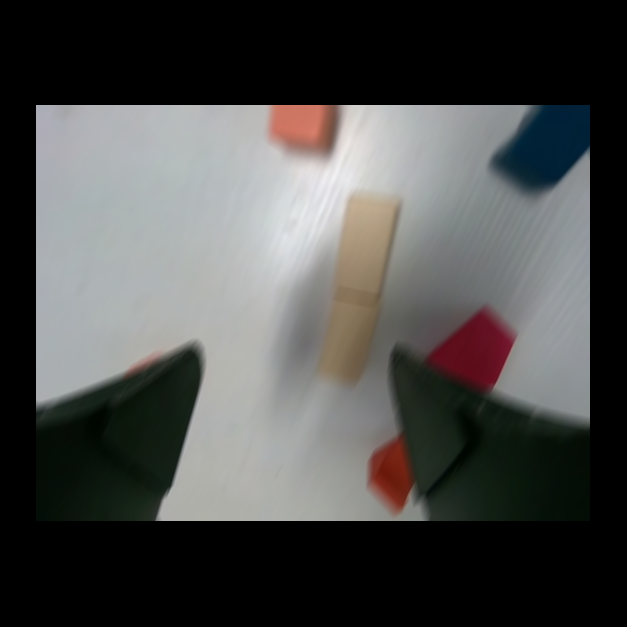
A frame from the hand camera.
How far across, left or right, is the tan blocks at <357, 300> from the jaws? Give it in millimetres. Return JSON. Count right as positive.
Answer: {"right_mm": 37}
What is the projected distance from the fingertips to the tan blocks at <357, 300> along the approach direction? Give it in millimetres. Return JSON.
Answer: {"estimate_mm": 64}
